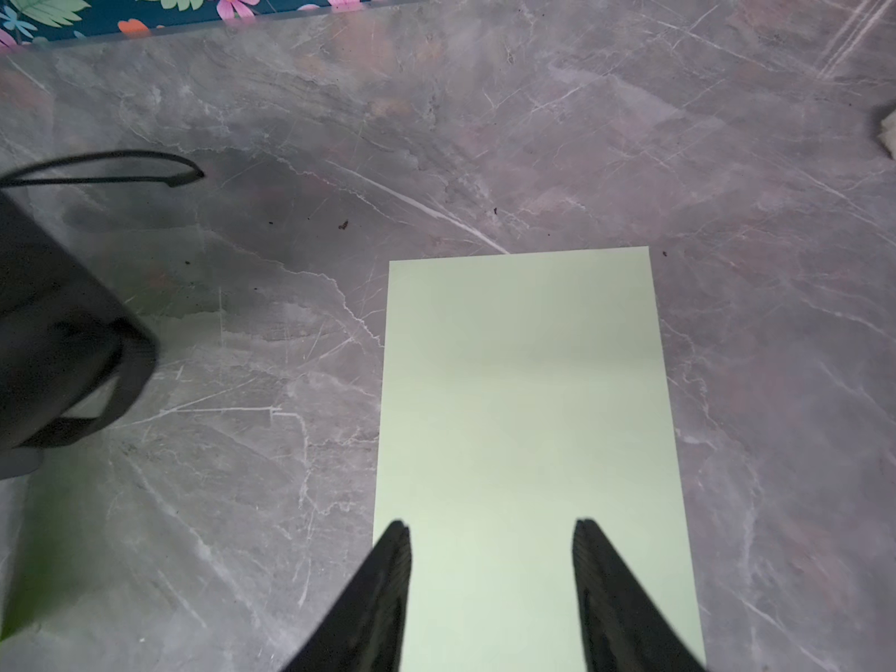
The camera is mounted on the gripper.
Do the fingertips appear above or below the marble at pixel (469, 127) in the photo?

The fingertips appear below the marble at pixel (469, 127) in the photo.

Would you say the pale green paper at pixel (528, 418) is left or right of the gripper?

The answer is right.

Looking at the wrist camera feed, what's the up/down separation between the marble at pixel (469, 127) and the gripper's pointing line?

Offset is 87 mm up.

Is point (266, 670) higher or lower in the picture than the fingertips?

In the picture, point (266, 670) appears lower than the fingertips.

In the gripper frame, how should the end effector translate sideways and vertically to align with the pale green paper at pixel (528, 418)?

The gripper should go 33 mm to the right and 88 mm down.

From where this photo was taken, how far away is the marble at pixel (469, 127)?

I'd estimate 343 mm.

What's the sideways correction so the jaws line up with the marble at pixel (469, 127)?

I'd say 14 mm to the left.

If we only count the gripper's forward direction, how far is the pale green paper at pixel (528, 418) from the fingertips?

153 mm along the approach axis.

